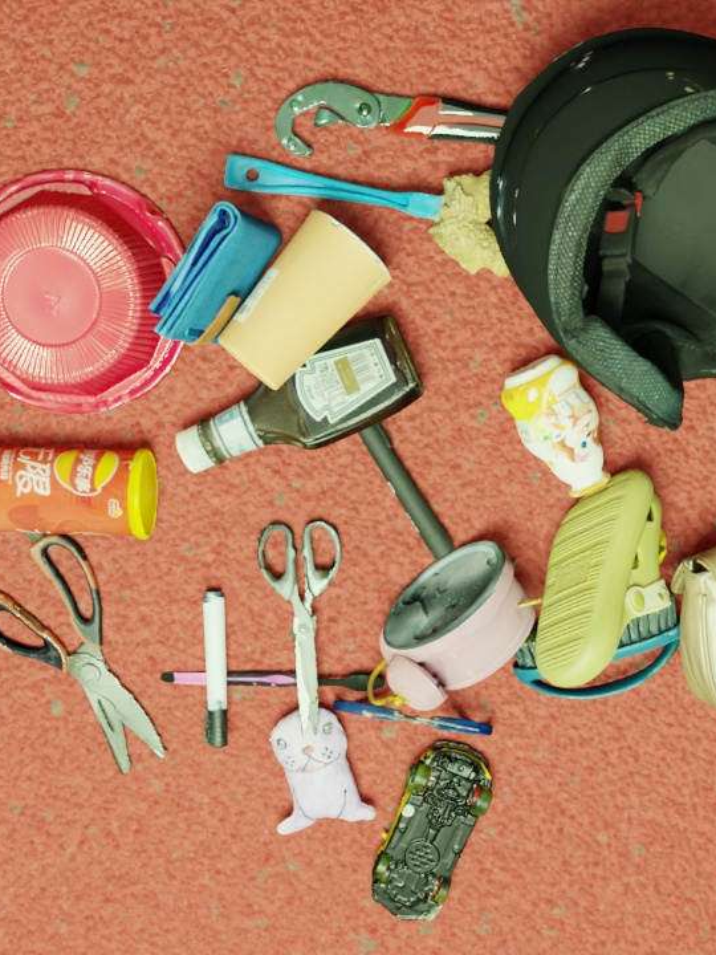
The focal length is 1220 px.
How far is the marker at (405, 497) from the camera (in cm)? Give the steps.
Edge pixels: (368, 426), (446, 554)
Real size across the line of sight ≈ 12.1 cm
Size in the image = √((446 − 368)² + (554 − 426)²) = 150 px
Distance from the camera = focal length × real size ÷ size in the image = 1220 × 12.1 ÷ 150 = 98.4 cm
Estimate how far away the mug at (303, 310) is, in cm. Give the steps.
Edge pixels: (358, 236), (249, 372)
Real size across the line of sight ≈ 13.1 cm
Size in the image = √((358 − 249)² + (372 − 236)²) = 174 px
Distance from the camera = focal length × real size ÷ size in the image = 1220 × 13.1 ÷ 174 = 91.9 cm
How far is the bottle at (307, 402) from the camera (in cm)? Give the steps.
Edge pixels: (188, 471), (406, 347)
Real size across the line of sight ≈ 19.6 cm
Size in the image = √((406 − 188)² + (471 − 347)²) = 251 px
Distance from the camera = focal length × real size ÷ size in the image = 1220 × 19.6 ÷ 251 = 95.3 cm
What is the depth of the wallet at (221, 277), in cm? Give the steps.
Edge pixels: (251, 215), (172, 340)
Real size across the line of sight ≈ 10.9 cm
Size in the image = √((251 − 172)² + (340 − 215)²) = 148 px
Distance from the camera = focal length × real size ÷ size in the image = 1220 × 10.9 ÷ 148 = 89.9 cm
